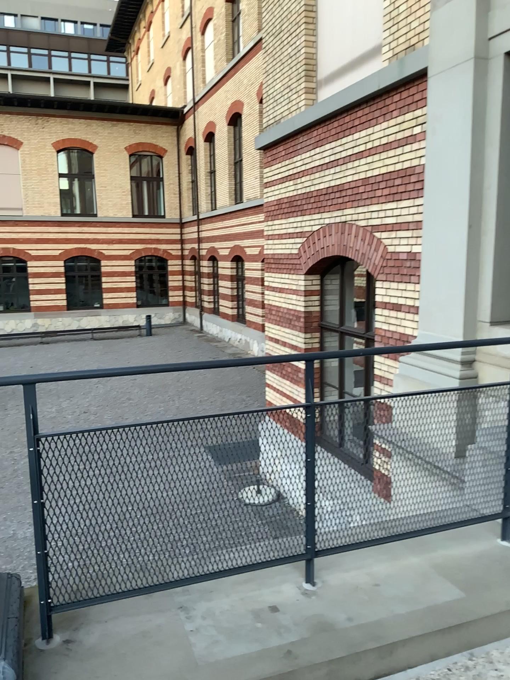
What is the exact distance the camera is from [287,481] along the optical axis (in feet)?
7.72

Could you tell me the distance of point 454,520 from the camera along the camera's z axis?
2.73m

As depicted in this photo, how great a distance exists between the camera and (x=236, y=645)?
2.06 m

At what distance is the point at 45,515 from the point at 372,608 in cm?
133

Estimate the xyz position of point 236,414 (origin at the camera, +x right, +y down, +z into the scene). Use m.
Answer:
(-0.07, 0.33, 2.23)

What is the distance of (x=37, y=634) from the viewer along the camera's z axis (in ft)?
6.82

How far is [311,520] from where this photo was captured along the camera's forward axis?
7.86 feet

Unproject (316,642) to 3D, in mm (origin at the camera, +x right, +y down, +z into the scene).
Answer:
(229, 1141, 2066)

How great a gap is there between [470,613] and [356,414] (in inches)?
35.3

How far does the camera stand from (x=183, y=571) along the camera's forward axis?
225 centimetres

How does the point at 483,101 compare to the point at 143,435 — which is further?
the point at 483,101

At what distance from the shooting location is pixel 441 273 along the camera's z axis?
4586 millimetres

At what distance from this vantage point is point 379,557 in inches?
103

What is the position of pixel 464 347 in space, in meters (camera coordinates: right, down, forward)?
(1.64, 0.12, 4.37)

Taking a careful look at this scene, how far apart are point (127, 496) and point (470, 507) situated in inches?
65.3

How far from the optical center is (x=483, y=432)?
8.74 feet

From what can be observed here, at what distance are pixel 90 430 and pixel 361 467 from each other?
1.18m

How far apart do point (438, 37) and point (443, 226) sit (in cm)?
149

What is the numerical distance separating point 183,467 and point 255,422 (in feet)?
1.09

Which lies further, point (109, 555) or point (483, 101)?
point (483, 101)
